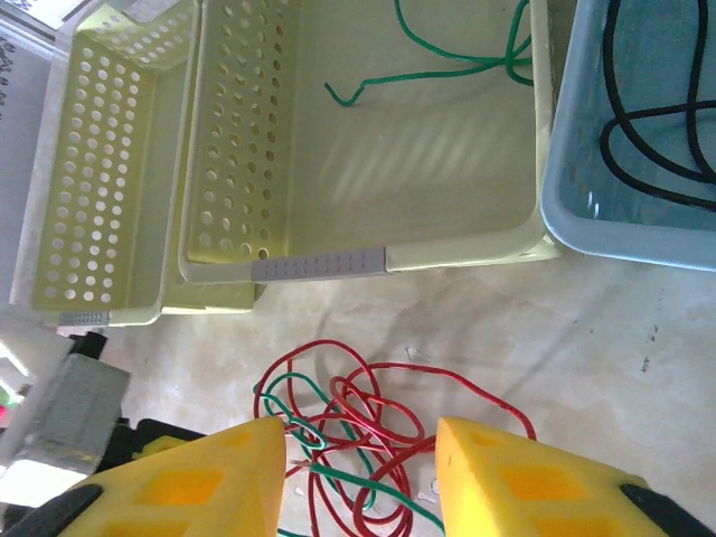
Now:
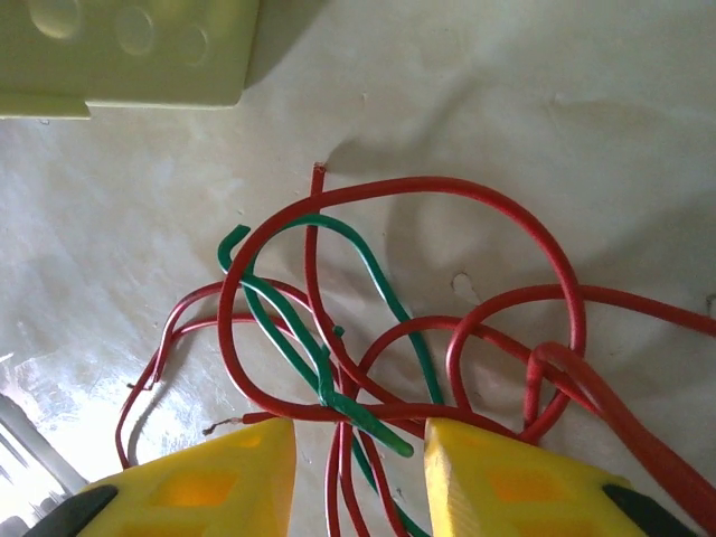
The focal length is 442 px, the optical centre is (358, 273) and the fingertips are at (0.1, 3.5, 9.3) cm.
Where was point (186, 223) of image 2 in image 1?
[235, 377]
